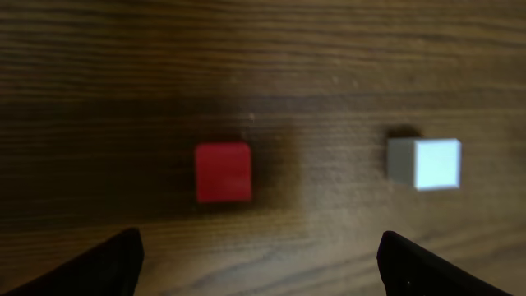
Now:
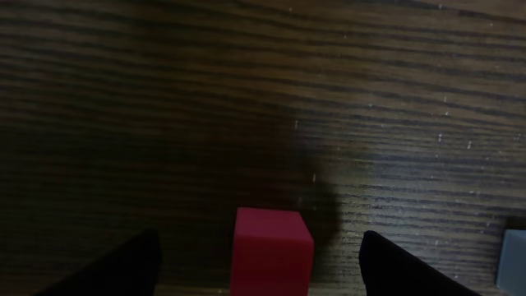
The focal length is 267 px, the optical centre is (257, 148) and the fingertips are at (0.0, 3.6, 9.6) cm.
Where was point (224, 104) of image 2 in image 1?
[180, 69]
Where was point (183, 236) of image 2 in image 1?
[162, 169]
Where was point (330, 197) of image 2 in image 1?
[266, 130]
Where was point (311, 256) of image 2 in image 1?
[250, 160]
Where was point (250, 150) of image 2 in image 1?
[203, 101]
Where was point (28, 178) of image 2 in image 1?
[36, 139]
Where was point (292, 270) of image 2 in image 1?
[239, 168]
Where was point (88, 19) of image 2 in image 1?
[72, 15]
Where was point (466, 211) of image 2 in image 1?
[360, 130]
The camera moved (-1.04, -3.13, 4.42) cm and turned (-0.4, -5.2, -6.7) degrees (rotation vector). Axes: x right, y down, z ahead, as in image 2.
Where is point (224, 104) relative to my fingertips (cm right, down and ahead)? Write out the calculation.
Match in image 1: (180, 69)
Lens distortion: small
Without the rotation = (180, 69) rotated by (0.4, 5.2, 6.7) degrees = (215, 62)
Disparity in y = 62 - 104 = -42 px
Pixels from centre = 62 - 148 = -86 px
Depth = (focal length * move down - pixels from centre * move ahead) / disparity = (267 * (-3.13) - (-86) * 4.42) / (-42) = (-835.71 - (-380.12)) / (-42) = -455.59 / (-42) = 10.8 cm
Right of the camera = (x - centre x) * depth / focal length = (224 - 257) * 10.8 / 267 = -1.3 cm
Down from the camera = (y - centre y) * depth / focal length = (104 - 148) * 10.8 / 267 = -1.8 cm
Offset = (right, down, depth) - fingertips = (-1.3, -1.8, 10.8) - (0.0, 3.6, 9.6) = (-1.3, -5.4, 1.2) cm
Is that point where the fingertips would close? no
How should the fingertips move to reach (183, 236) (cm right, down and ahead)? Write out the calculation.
Match in image 1: (162, 169)
Lens distortion: small
Without the rotation = (162, 169) rotated by (0.4, 5.2, 6.7) degrees = (187, 157)
Disparity in y = 157 - 236 = -79 px
Pixels from centre = 157 - 148 = 9 px
Depth = (focal length * move down - pixels from centre * move ahead) / disparity = (267 * (-3.13) - 9 * 4.42) / (-79) = (-835.71 - 39.78) / (-79) = -875.49 / (-79) = 11.1 cm
Right of the camera = (x - centre x) * depth / focal length = (183 - 257) * 11.1 / 267 = -3.1 cm
Down from the camera = (y - centre y) * depth / focal length = (236 - 148) * 11.1 / 267 = 3.7 cm
Offset = (right, down, depth) - fingertips = (-3.1, 3.7, 11.1) - (0.0, 3.6, 9.6) = (-3.1, 0.1, 1.5) cm
Is that point where the fingertips would close? maybe
